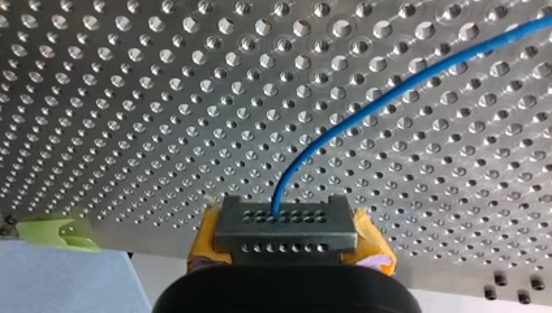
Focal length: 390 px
**Question:** Camera distance of the spot at pixel <305, 243>? (in metres)
**Answer:** 0.112 metres

**Question:** Camera distance of the spot at pixel <488, 208>? (in metres)
**Answer:** 0.280 metres

**Question:** Camera distance of the spot at pixel <451, 211>? (in metres)
**Answer:** 0.291 metres

**Question:** Camera distance of the spot at pixel <102, 88>? (in metres)
**Answer:** 0.259 metres

**Question:** Camera distance of the spot at pixel <63, 97>? (in metres)
**Answer:** 0.273 metres

